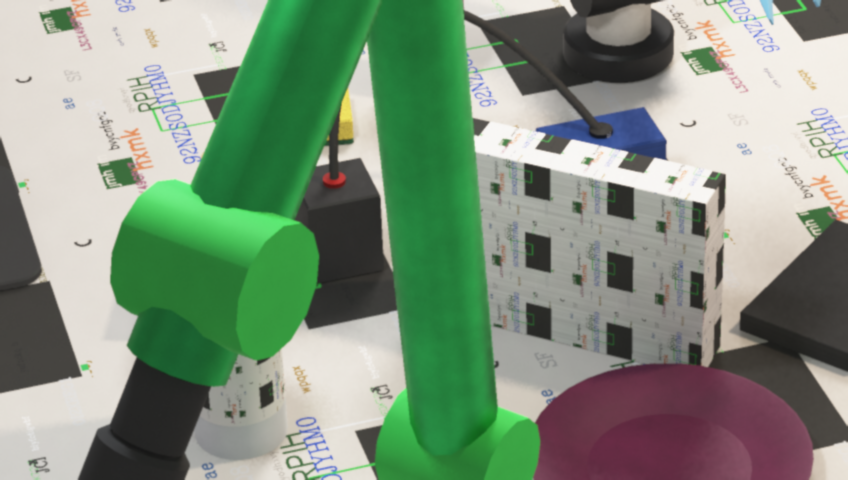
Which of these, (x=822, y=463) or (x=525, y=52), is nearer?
(x=822, y=463)

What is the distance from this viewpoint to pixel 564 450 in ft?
8.941

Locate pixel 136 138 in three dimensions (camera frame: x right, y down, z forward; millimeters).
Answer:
(-312, -110, 3196)

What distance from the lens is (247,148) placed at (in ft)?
6.450

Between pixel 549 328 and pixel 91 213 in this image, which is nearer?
pixel 549 328

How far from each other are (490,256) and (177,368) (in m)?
0.930

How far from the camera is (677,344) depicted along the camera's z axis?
2.813m

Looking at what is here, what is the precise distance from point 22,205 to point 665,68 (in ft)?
2.401

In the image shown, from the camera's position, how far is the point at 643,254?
109.04 inches

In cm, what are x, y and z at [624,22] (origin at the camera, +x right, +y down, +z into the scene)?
(22.0, -23.9, 323.6)

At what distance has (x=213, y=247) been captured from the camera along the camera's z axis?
6.324 ft

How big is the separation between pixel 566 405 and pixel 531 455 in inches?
11.75

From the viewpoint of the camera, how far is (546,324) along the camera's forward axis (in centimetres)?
286.9

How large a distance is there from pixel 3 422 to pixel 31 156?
456mm

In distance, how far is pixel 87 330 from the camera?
291.7 cm

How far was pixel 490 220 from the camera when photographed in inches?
111.29

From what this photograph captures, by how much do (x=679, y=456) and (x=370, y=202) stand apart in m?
0.427

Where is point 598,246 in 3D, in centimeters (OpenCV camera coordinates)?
(16.5, 0.6, 278.7)

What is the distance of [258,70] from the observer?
1.989 meters

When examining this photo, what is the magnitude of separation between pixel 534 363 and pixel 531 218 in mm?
148

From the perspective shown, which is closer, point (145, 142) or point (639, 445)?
point (639, 445)
